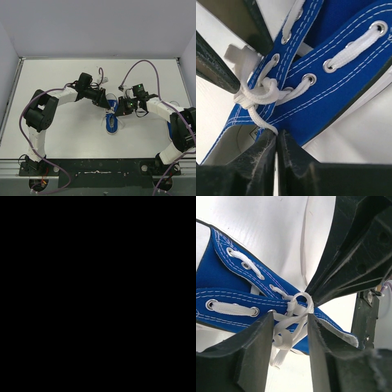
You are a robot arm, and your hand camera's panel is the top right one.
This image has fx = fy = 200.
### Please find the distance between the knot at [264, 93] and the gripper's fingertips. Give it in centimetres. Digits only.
3.7

